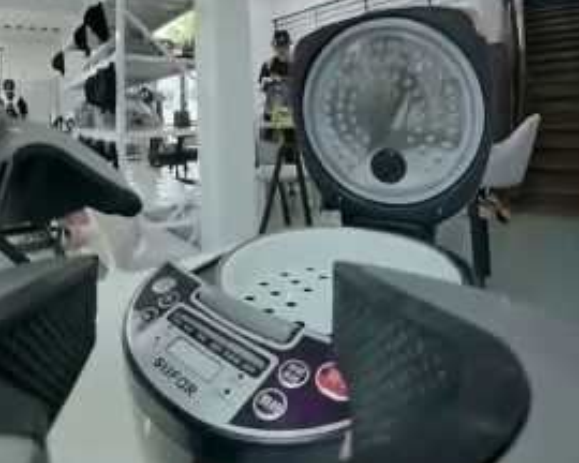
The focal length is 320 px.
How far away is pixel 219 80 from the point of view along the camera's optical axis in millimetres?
1467

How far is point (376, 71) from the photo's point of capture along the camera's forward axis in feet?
1.24

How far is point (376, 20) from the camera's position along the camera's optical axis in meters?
0.33

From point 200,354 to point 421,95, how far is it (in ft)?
1.17

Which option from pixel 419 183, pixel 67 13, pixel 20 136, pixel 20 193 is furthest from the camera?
pixel 67 13

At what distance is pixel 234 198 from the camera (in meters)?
1.74

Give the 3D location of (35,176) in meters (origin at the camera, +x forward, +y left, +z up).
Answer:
(0.181, 0.174, 0.025)

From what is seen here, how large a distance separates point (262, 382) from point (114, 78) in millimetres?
1626

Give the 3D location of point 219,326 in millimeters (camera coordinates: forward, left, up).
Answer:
(213, 42, -62)

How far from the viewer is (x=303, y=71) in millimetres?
408

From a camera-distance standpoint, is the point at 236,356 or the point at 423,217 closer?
the point at 236,356

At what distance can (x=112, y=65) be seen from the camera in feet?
4.23

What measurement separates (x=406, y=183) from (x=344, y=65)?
0.17 meters

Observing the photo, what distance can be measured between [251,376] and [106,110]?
1664mm

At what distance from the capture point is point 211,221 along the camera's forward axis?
1775 mm

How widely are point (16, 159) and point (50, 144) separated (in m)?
0.03

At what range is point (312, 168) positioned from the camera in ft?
1.56

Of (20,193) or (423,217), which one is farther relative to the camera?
(423,217)

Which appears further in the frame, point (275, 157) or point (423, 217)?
point (275, 157)

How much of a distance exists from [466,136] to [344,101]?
160mm

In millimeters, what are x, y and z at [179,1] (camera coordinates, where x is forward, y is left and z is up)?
(1527, 638, 1374)

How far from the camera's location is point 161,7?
1.56 metres

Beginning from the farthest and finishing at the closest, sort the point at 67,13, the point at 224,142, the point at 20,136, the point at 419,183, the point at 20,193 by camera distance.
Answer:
the point at 67,13 → the point at 224,142 → the point at 419,183 → the point at 20,193 → the point at 20,136
